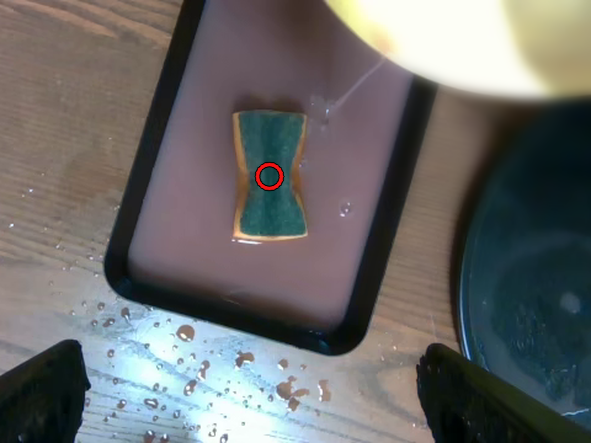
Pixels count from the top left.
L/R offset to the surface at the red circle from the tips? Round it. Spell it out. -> right: one centimetre
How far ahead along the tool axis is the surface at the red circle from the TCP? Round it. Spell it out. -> twenty centimetres
